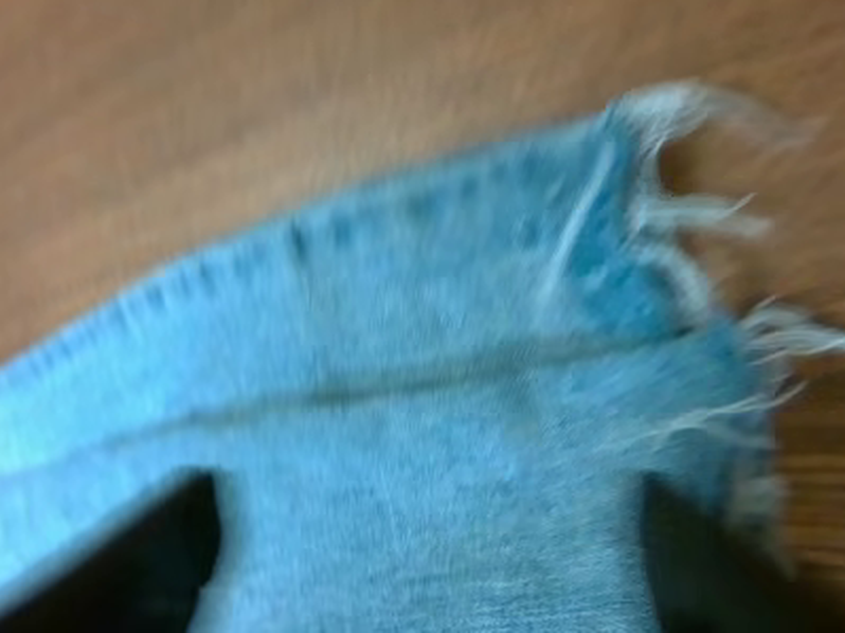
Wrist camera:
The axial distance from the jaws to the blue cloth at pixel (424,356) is 6.9 centimeters.
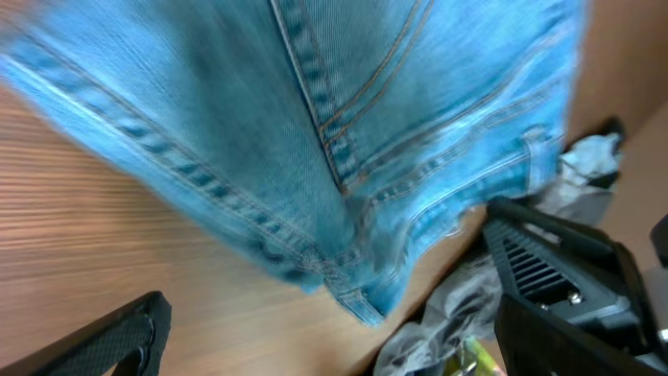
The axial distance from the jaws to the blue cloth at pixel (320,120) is 10.9 centimeters.
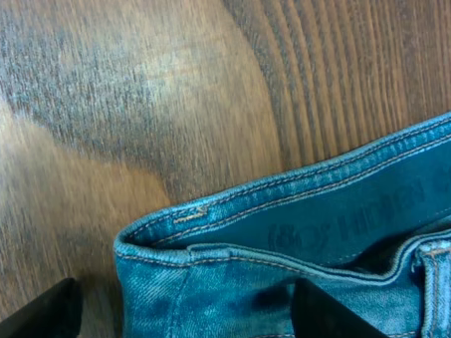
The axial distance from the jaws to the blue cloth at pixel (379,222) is 3.3 centimeters.
